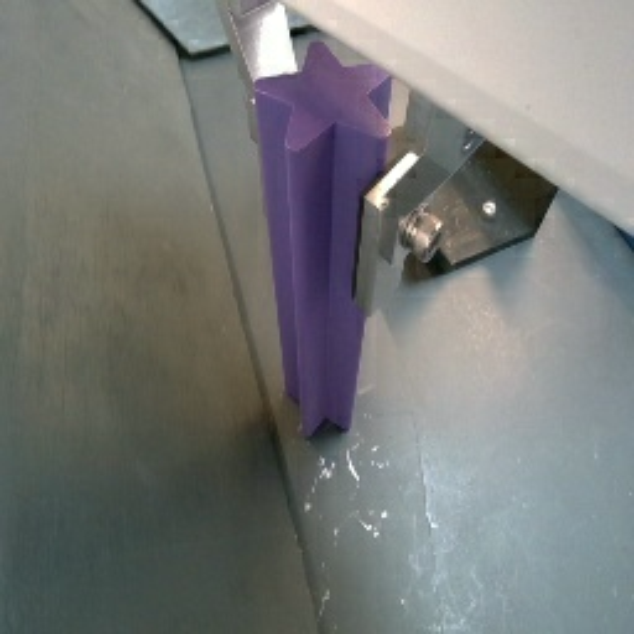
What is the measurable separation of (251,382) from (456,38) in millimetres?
181

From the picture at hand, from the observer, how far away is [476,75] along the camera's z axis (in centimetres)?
6.8

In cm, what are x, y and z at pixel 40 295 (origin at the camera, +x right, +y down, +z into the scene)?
(-11.3, -0.7, 16.1)

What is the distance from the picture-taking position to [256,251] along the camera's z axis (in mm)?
289

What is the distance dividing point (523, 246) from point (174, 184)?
0.846 feet

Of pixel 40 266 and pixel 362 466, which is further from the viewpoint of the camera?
pixel 362 466

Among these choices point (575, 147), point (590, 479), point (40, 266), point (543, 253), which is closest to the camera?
point (575, 147)

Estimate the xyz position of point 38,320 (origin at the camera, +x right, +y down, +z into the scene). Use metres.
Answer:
(-0.110, 0.001, 0.155)

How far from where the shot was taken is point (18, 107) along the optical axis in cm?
20.6

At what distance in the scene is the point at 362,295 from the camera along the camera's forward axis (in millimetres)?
139

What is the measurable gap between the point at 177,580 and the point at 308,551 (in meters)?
0.077

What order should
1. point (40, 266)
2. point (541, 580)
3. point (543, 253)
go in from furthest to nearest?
point (543, 253), point (541, 580), point (40, 266)

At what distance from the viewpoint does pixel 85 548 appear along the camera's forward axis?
0.128 meters

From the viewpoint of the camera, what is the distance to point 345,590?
19.2 centimetres

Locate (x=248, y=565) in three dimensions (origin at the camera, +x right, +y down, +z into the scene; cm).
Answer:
(-2.6, 8.1, 16.7)

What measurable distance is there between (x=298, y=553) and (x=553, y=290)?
21.9 centimetres

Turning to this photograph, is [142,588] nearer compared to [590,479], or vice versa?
[142,588]

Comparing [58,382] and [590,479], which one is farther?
[590,479]

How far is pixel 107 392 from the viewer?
16.1 centimetres

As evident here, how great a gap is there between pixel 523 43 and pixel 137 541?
157 millimetres

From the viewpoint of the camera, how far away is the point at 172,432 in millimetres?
173

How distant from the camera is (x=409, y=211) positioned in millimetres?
109

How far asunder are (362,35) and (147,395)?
0.144 meters
